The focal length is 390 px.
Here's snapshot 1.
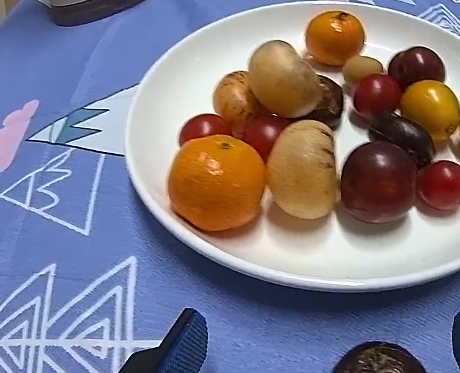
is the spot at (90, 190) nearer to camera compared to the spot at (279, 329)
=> Nope
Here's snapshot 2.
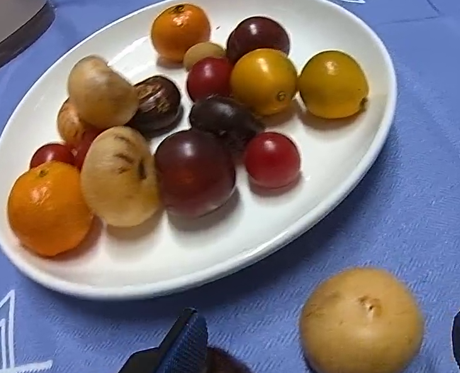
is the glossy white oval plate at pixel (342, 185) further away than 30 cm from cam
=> Nope
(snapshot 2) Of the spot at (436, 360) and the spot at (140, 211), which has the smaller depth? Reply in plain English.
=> The spot at (436, 360) sits closer.
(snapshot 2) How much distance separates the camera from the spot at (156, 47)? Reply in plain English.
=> Approximately 27.2 cm.
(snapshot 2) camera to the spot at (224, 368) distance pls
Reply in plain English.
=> Estimated at 13.1 cm.
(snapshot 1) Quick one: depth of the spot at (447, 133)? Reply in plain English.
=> I'd say 19.9 cm.
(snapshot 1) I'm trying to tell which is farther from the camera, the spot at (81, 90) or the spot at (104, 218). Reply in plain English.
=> That would be the spot at (81, 90).
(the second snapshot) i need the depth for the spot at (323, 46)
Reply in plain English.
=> The camera is 24.9 cm from the spot at (323, 46).
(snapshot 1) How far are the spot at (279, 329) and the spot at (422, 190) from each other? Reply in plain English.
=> Somewhere around 10.1 cm.
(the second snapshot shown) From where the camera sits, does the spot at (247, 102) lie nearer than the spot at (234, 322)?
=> Nope
